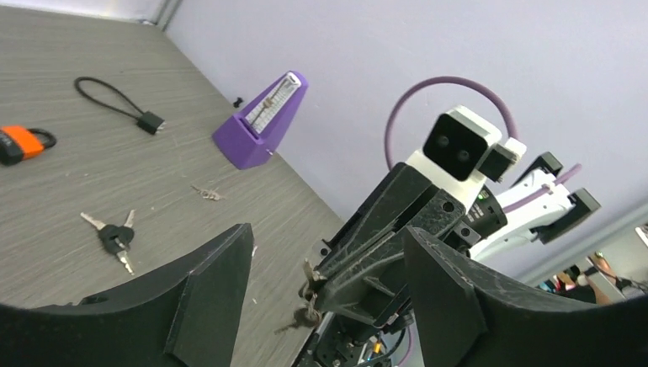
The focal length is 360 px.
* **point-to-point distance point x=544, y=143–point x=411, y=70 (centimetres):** 30.2
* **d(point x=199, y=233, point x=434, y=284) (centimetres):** 49.1
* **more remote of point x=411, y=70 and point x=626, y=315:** point x=411, y=70
